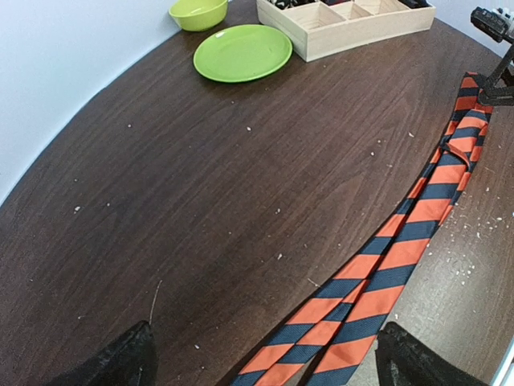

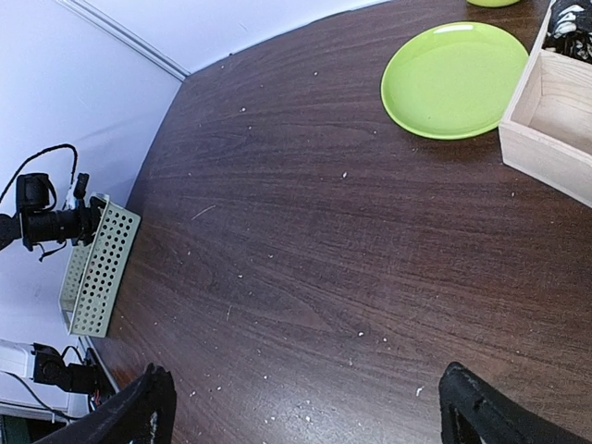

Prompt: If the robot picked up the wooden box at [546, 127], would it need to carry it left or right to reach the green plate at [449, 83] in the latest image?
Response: left

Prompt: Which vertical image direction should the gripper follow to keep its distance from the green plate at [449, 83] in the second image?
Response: down

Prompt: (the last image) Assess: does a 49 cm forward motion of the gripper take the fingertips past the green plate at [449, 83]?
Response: yes

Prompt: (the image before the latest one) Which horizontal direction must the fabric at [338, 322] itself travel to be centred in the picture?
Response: left

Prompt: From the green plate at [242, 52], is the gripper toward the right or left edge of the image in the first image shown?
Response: right

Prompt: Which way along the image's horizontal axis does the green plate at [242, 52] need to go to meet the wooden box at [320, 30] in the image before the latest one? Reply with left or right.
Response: right

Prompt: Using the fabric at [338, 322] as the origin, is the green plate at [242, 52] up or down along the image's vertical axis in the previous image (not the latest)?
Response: up

